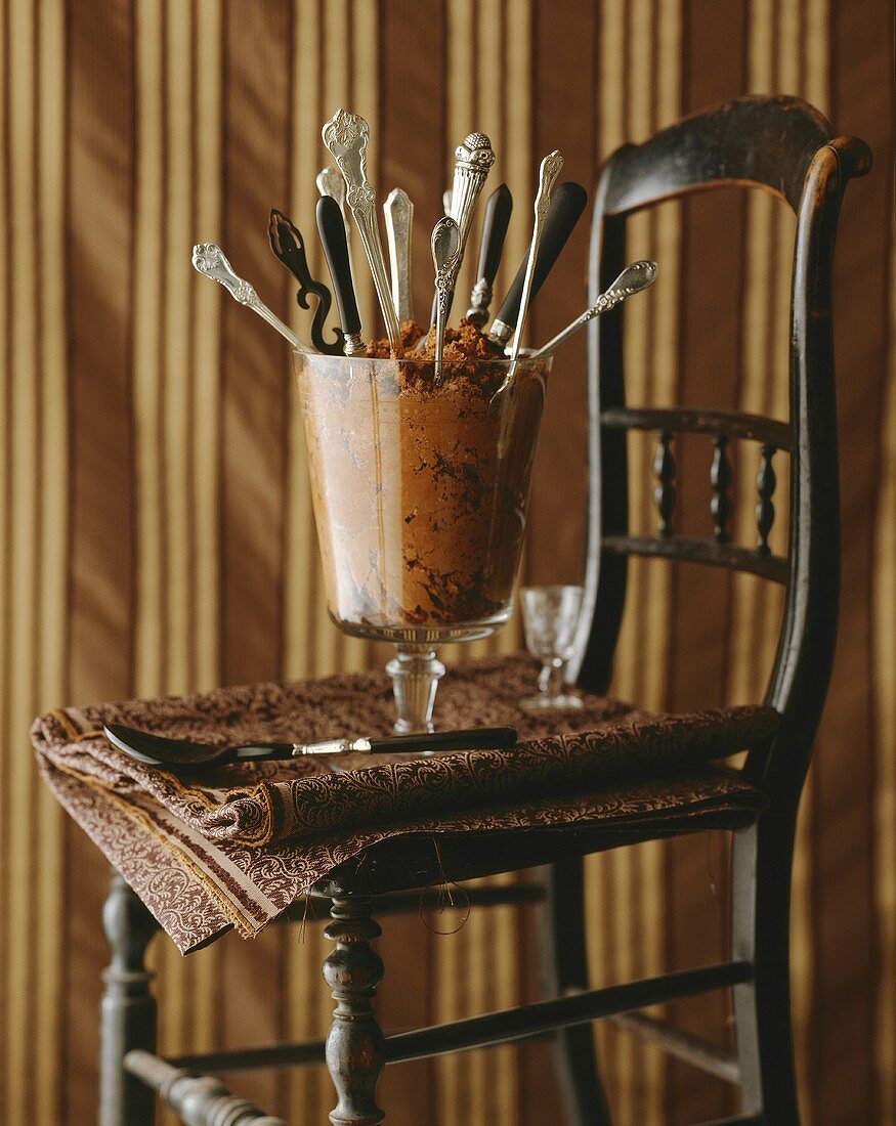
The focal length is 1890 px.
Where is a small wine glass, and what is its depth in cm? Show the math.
Pixel: (551, 641)
Endpoints: (550, 587), (551, 707)
Size in pixels = sqrt((551 - 550)^2 + (707 - 587)^2) = 120 px
True size: about 8.6 cm
Distance = focal length * true size / size in pixels = 1890 * 8.6 / 120 = 135.4 cm
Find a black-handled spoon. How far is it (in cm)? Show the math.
Pixel: (295, 750)
Endpoints: (120, 750), (515, 740)
Size in pixels = sqrt((515 - 120)^2 + (750 - 740)^2) = 395 px
True size: about 23.0 cm
Distance = focal length * true size / size in pixels = 1890 * 23.0 / 395 = 110.1 cm
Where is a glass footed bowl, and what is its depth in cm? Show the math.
Pixel: (418, 500)
Endpoints: (418, 361), (422, 730)
Size in pixels = sqrt((422 - 418)^2 + (730 - 361)^2) = 369 px
True size: about 22.3 cm
Distance = focal length * true size / size in pixels = 1890 * 22.3 / 369 = 114.2 cm
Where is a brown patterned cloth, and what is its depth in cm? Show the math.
Pixel: (376, 798)
Endpoints: (71, 810), (775, 725)
Size in pixels = sqrt((775 - 71)^2 + (810 - 725)^2) = 709 px
True size: about 41.4 cm
Distance = focal length * true size / size in pixels = 1890 * 41.4 / 709 = 110.4 cm
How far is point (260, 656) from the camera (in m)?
1.771
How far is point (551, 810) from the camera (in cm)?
108.4
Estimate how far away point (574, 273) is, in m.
1.793
